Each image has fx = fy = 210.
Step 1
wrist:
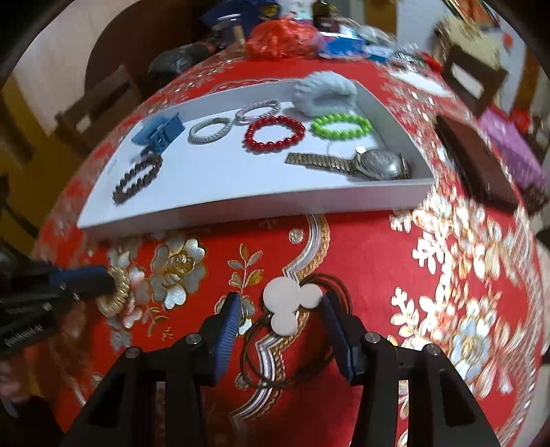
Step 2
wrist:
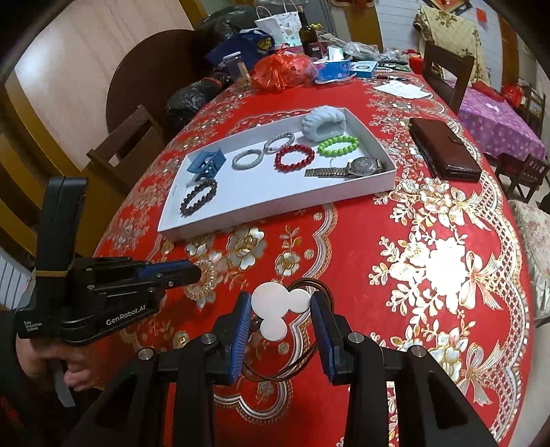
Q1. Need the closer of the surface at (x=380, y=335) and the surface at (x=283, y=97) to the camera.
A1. surface at (x=380, y=335)

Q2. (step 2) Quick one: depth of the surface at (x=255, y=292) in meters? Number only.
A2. 0.127

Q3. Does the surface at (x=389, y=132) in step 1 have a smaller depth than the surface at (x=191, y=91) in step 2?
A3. yes

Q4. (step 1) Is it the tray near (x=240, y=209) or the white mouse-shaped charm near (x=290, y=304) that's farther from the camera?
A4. tray

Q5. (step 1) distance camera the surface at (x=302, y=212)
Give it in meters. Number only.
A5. 0.152

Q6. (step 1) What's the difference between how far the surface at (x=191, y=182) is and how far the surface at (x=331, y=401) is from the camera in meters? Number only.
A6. 0.093

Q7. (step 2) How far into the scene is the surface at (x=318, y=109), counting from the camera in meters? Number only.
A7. 0.305

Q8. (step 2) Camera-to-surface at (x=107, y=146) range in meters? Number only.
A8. 0.622

